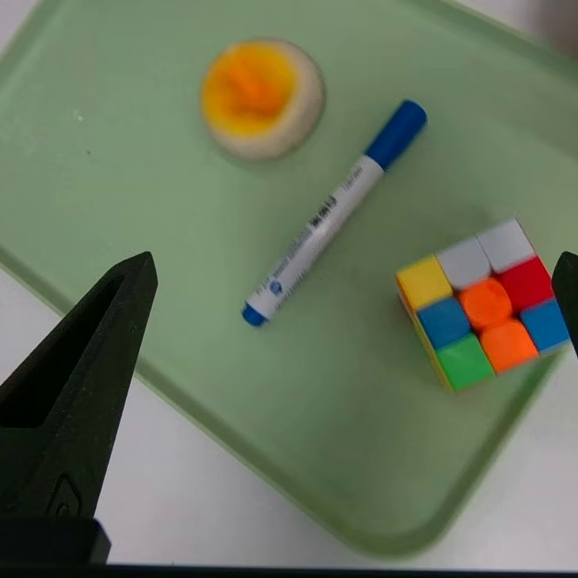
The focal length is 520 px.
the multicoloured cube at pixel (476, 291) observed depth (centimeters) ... 21.3
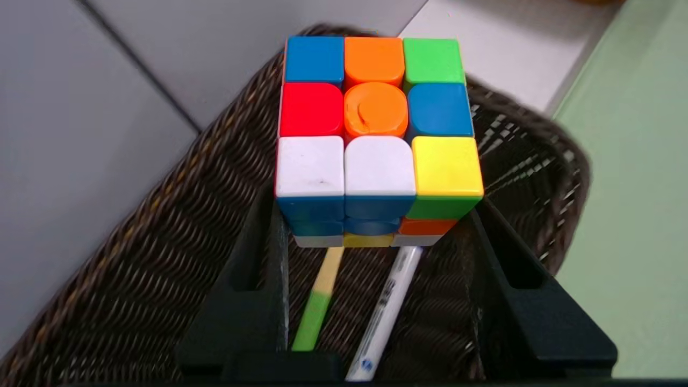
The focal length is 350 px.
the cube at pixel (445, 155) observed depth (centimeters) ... 10.2
